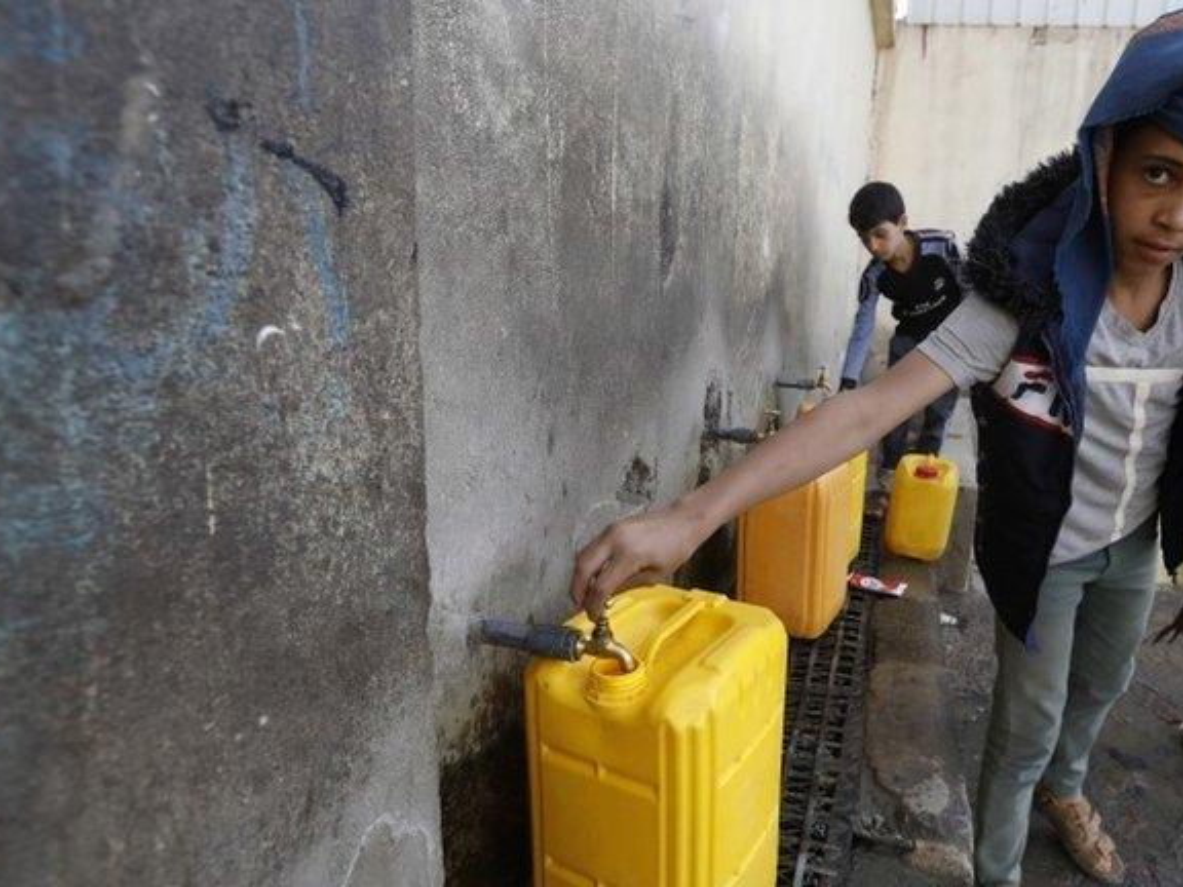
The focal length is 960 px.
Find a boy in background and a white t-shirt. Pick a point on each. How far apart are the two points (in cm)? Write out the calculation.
Boy in background: at (908, 298), depth: about 290.5 cm
White t-shirt: at (1110, 405), depth: about 119.6 cm
Gap in the image plane: about 39.8 cm
Depth gap = 290.5 - 119.6 = 170.9 cm
Distance = sqrt(gap in the image plane^2 + depth gap^2) = sqrt(39.8^2 + 170.9^2) = 175.5 cm
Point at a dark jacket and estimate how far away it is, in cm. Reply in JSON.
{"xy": [1062, 407], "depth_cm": 116.1}
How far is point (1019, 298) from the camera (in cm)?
109.5
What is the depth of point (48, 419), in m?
0.526
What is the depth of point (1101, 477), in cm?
124.7
